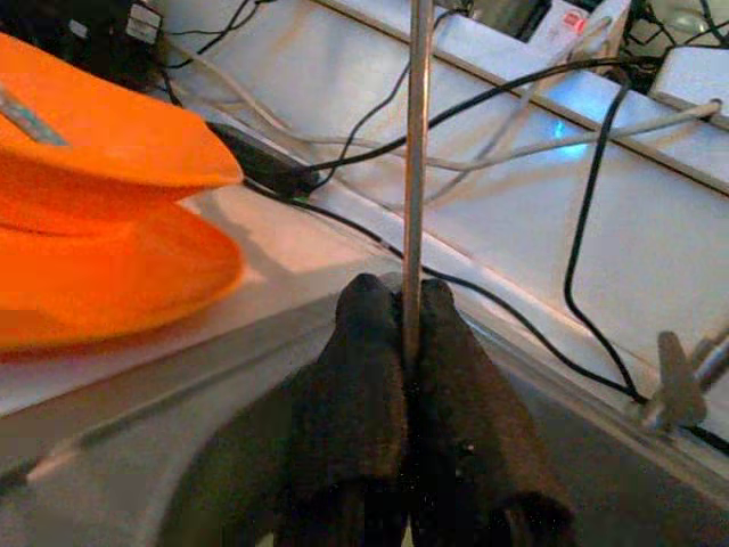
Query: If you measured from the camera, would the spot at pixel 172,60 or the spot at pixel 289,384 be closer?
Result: The spot at pixel 289,384
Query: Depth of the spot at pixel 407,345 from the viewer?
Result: 2.9 in
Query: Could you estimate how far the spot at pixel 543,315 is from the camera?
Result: 18.1 in
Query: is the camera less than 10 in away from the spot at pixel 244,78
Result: Nope
